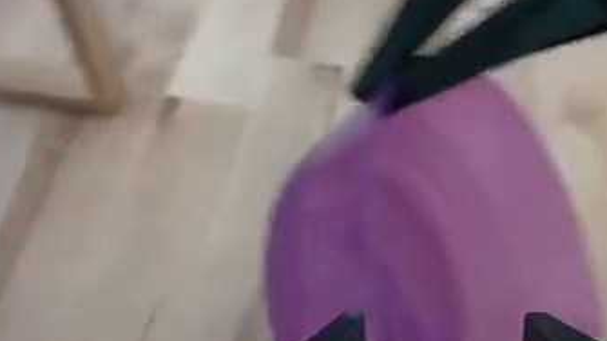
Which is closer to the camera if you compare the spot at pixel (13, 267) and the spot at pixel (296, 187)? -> spot at pixel (296, 187)
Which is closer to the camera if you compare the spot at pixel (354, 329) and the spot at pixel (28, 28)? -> spot at pixel (354, 329)
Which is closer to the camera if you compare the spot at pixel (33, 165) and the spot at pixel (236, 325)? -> spot at pixel (236, 325)
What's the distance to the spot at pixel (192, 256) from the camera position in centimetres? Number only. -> 27.3
